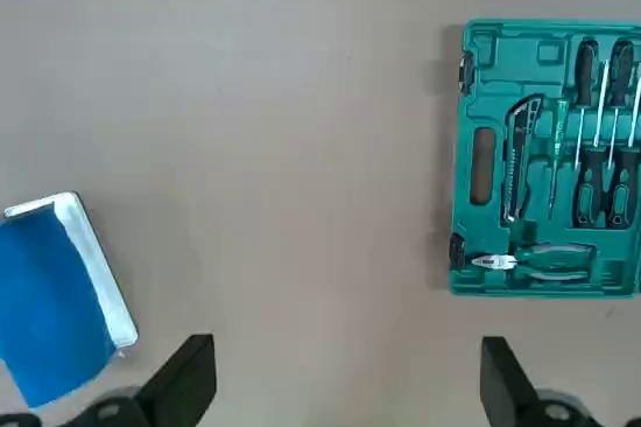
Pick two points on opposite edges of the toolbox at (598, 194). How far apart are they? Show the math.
Actual size ≈ 35.3 cm
Edges: (596, 296), (602, 22)
Size in pixels = √((602 - 596)² + (296 - 22)²) = 274 px
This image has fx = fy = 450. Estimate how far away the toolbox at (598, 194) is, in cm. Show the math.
Depth = focal length · actual size / size in pixels = 450 · 35.3 / 274 = 58.0 cm
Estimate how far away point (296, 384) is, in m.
0.684
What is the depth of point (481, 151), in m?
0.574
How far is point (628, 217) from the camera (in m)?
0.585
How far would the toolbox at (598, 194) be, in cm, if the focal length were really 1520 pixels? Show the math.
Depth = focal length · actual size / size in pixels = 1520 · 35.3 / 274 = 195.8 cm
